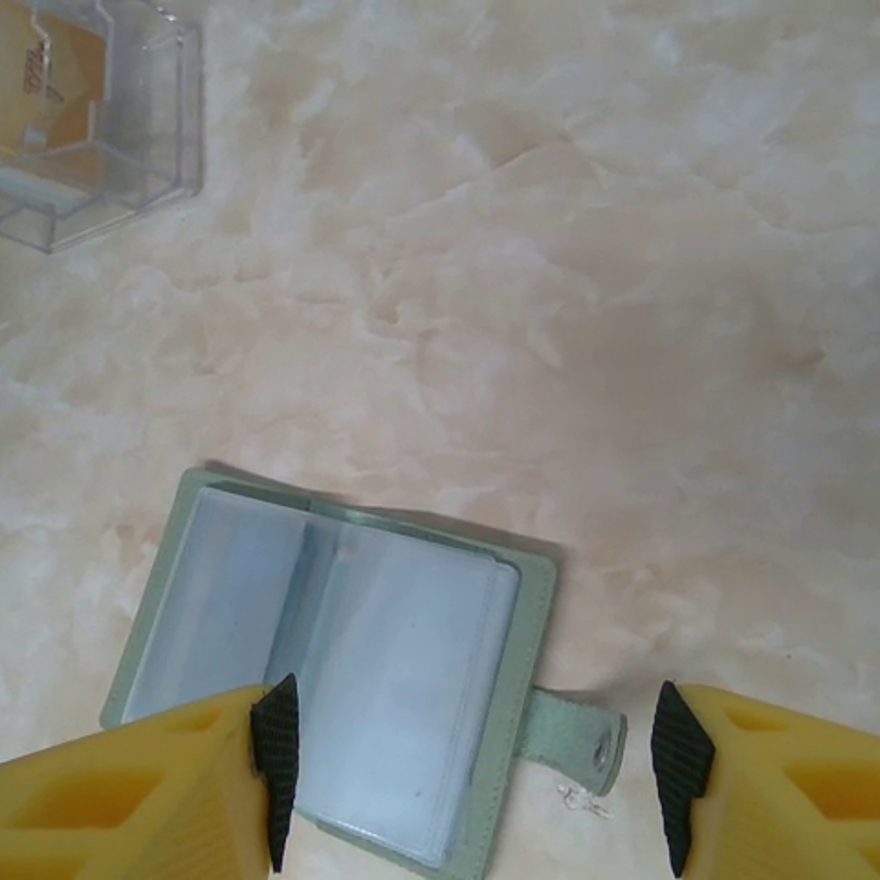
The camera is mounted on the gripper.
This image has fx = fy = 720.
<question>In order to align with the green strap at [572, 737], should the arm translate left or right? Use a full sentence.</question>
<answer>To center on the green strap at [572, 737], the arm must translate right.</answer>
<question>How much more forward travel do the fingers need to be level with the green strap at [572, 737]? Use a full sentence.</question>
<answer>Ignoring sideways offset, the green strap at [572, 737] is ahead of the fingertips along the gripper's axis by 0.09 m.</answer>
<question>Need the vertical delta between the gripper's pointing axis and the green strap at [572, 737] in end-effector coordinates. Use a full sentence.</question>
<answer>In the tool frame, the up-or-down offset from the tool line to the green strap at [572, 737] is 0.10 m down.</answer>
